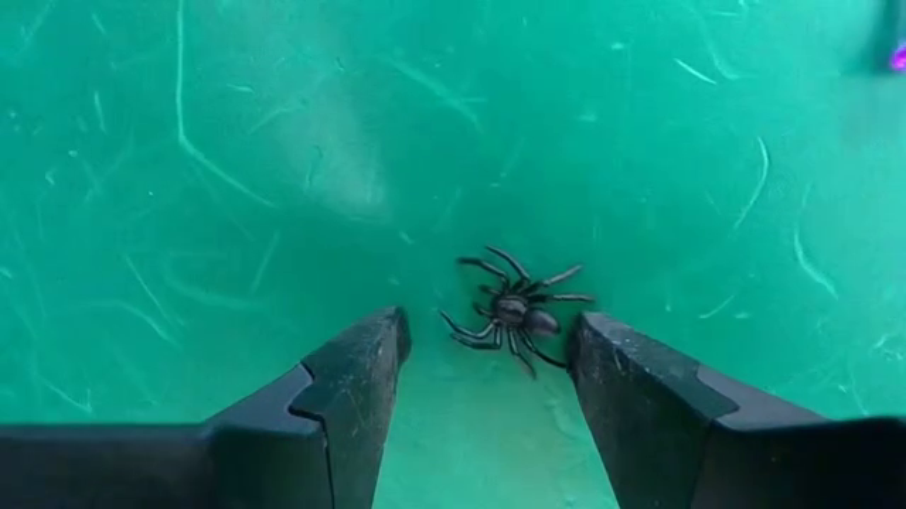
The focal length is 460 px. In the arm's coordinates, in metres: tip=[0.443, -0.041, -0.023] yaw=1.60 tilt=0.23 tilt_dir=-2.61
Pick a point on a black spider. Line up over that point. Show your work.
Black spider: at (513, 314)
Spot straight below the gripper: (495, 330)
Offset right in the image ~ 0.003 m
Offset up in the image ~ 0.007 m
Image right, in the arm's axes = (cos(yaw), sin(yaw)) = (cos(1.60), sin(1.60)) = (-0.029, 1.000)
Image up, in the arm's axes = (-sin(yaw), cos(yaw)) = (-1.000, -0.029)
Move = offset right * image right + offset up * image up = 0.003 * (-0.029, 1.000) + 0.007 * (-1.000, -0.029) = (-0.007, 0.003) m
Target = tip + move = (0.443, -0.041) + (-0.007, 0.003) = (0.436, -0.038) m
Length of the move = sqrt((-0.007)**2 + 0.003**2) = 0.008 m
Lined up already (within 0.02 m)? 0.008 < 0.02, so yes
